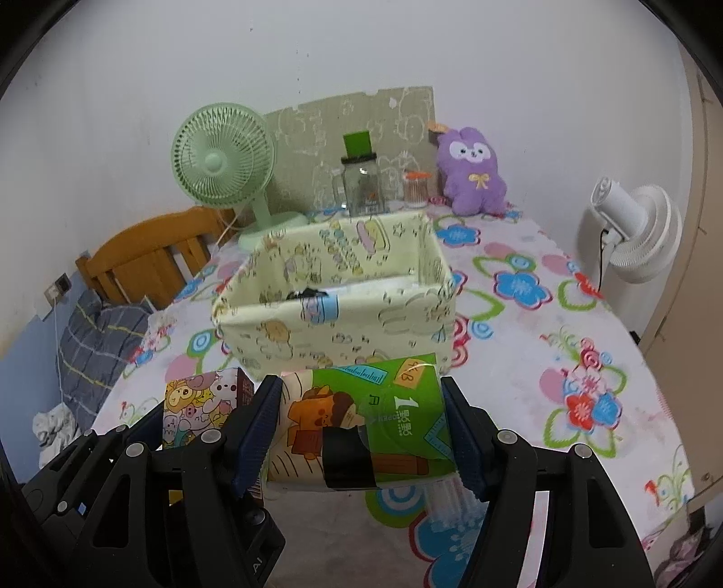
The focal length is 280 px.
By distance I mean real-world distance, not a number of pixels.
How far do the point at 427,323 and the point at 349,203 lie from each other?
407mm

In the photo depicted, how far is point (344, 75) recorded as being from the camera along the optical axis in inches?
18.15

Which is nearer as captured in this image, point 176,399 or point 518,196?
point 176,399

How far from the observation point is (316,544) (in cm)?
14.2

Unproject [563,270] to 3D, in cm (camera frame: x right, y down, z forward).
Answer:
(29.9, -5.8, 32.5)

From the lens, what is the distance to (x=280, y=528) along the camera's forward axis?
153 mm

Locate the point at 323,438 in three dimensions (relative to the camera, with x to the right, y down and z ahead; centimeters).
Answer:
(-1.3, 4.8, 9.5)

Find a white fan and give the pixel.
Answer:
[641,230]

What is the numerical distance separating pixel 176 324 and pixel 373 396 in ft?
1.366

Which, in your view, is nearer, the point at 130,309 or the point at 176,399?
the point at 176,399

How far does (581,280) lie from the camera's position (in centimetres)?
30.1

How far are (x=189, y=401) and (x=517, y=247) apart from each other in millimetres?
461

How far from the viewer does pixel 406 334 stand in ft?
0.678

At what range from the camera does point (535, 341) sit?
0.245 meters

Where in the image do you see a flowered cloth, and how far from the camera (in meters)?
(542, 316), 0.268 meters

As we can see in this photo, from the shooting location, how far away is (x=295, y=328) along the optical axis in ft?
0.674

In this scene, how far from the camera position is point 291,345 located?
0.715 feet

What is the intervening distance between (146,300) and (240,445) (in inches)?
43.38

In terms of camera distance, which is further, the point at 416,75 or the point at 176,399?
the point at 416,75
